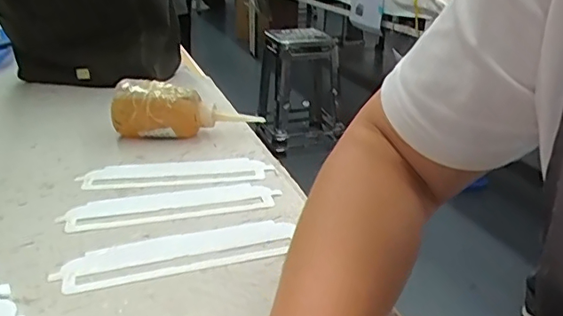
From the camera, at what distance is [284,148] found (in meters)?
2.116

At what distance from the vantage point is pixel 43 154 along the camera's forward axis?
0.580 metres

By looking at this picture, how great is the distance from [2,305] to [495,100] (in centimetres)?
32.5

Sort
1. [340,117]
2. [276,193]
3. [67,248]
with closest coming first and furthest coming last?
[67,248], [276,193], [340,117]

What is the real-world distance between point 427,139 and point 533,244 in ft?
4.007

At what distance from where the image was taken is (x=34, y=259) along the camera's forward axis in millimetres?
402

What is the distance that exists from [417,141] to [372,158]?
0.032 meters

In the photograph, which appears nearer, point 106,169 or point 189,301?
point 189,301

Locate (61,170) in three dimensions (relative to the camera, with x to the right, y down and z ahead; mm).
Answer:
(-227, 13, 547)

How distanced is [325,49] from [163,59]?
4.659ft

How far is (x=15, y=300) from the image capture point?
14.02 inches

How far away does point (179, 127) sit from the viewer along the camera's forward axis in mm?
600

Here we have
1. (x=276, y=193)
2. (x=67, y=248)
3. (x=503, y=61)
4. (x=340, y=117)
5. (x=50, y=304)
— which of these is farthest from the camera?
(x=340, y=117)

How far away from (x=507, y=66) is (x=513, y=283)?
4.044 feet

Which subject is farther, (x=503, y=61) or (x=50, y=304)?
(x=50, y=304)

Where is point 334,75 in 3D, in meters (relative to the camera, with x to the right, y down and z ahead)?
(0.204, -0.321, 2.050)

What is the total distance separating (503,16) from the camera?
0.847 feet

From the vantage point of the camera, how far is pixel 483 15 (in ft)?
0.863

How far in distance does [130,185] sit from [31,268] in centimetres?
14.0

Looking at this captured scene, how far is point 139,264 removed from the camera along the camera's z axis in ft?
1.287

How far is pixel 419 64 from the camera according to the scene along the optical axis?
30.6 centimetres

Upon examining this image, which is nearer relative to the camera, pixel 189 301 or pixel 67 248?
pixel 189 301

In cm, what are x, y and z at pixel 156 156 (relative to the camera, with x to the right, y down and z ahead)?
(-13.3, -0.1, 56.5)
